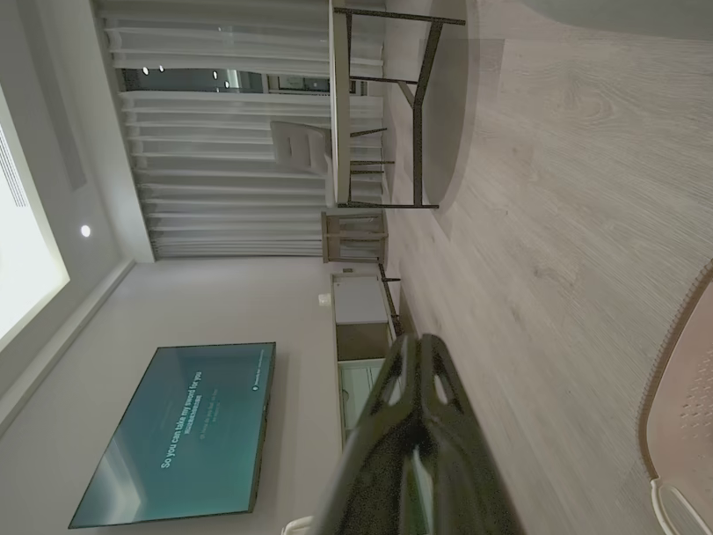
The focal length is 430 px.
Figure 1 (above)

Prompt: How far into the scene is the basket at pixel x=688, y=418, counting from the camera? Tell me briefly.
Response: It's about 0.44 meters away.

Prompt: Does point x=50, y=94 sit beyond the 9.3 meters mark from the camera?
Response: No

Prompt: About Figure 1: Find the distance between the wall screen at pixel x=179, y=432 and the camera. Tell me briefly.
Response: Maybe 2.56 meters.

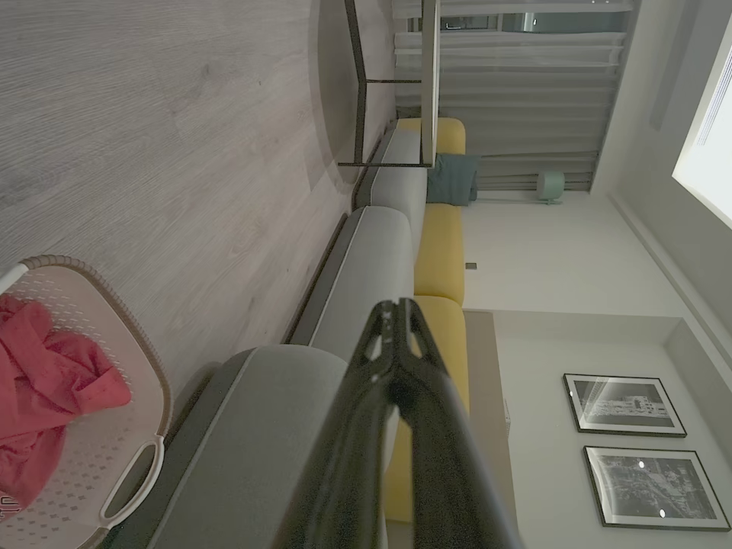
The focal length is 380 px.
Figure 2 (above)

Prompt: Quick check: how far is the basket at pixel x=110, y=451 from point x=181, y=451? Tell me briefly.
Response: Somewhere around 0.19 meters.

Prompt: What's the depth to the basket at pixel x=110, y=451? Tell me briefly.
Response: I'd say 0.50 meters.

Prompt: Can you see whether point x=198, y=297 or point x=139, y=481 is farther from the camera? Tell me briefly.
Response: That's point x=198, y=297.

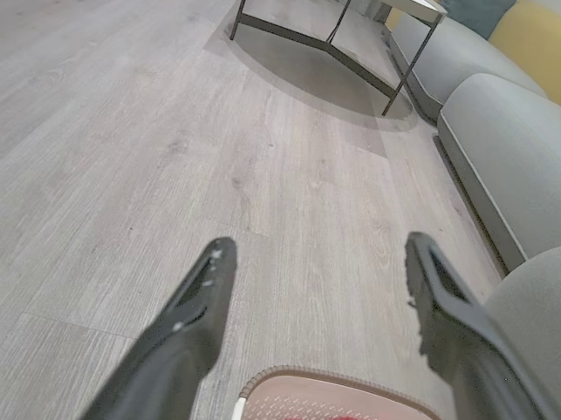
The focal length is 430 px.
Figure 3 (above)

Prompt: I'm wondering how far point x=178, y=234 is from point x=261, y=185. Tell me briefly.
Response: Just about 0.29 meters.

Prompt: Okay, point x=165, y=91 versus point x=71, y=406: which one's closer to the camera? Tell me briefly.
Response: Looks like point x=71, y=406.

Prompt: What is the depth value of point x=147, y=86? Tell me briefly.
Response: Roughly 1.24 meters.

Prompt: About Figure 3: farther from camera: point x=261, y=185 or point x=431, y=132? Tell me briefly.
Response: That would be point x=431, y=132.

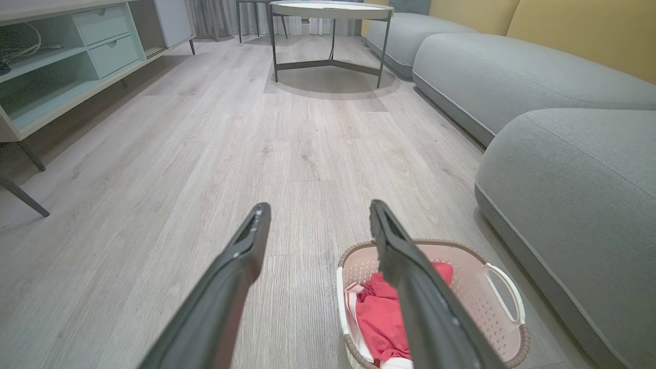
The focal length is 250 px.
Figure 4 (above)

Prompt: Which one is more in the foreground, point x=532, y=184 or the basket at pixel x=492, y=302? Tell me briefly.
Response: It's the basket at pixel x=492, y=302.

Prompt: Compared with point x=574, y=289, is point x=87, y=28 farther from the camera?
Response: Yes

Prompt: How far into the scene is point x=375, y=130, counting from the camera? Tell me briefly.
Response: Somewhere near 1.24 meters.

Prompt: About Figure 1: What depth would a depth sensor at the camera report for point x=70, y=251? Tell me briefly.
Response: That's 3.91 meters.

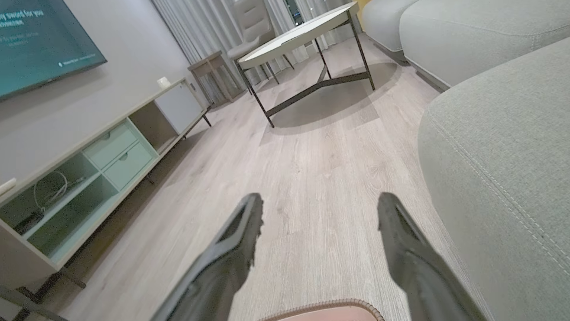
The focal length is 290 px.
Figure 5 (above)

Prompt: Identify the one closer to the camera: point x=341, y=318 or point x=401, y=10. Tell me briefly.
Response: point x=341, y=318

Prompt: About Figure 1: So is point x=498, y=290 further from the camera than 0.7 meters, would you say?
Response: Yes

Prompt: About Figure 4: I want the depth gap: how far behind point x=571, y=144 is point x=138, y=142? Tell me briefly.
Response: The gap is 0.62 meters.

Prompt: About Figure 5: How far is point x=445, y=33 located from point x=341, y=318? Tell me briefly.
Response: Roughly 0.94 meters.

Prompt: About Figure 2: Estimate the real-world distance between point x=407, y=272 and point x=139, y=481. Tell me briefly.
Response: 1.36 meters

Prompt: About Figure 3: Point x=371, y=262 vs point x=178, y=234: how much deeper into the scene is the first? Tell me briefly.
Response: Estimated 0.14 meters.

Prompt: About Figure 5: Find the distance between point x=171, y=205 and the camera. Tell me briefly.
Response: Looks like 1.75 meters.

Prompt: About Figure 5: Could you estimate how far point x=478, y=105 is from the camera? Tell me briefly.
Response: Depth: 0.40 meters.

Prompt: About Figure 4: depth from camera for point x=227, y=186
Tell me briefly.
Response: I'd say 0.87 meters.

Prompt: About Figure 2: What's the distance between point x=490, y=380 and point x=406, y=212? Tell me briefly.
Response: It comes to 1.19 meters.

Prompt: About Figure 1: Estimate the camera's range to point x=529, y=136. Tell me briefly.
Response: 1.04 meters or so.

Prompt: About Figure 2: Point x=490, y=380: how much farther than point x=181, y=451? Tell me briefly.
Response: Estimated 1.62 meters.

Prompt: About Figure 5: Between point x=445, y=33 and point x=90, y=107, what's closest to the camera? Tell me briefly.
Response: Point x=445, y=33 is nearer.

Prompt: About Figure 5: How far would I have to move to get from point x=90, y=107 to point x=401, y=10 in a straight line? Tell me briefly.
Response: roughly 2.41 meters

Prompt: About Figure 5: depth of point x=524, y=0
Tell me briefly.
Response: 0.66 meters or so.

